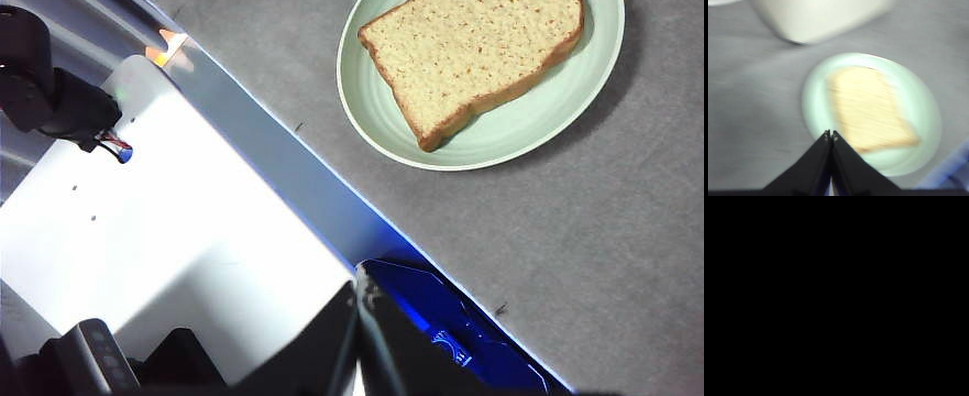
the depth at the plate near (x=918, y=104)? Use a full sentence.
The distance between the camera and the plate near (x=918, y=104) comes out to 44.7 cm.
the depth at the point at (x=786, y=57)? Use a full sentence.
The distance between the camera and the point at (x=786, y=57) comes out to 45.4 cm.
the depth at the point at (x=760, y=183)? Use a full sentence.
The distance between the camera and the point at (x=760, y=183) comes out to 35.9 cm.
